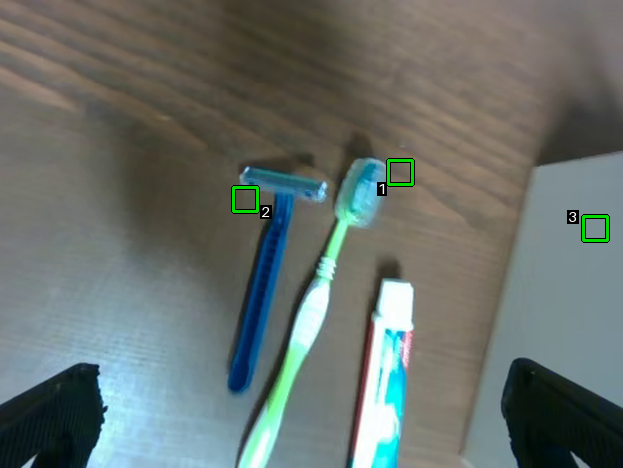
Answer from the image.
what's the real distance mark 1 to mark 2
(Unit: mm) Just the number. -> 91
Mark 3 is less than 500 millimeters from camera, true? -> Yes.
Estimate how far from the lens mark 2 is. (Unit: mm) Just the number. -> 218
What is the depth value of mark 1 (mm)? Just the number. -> 246
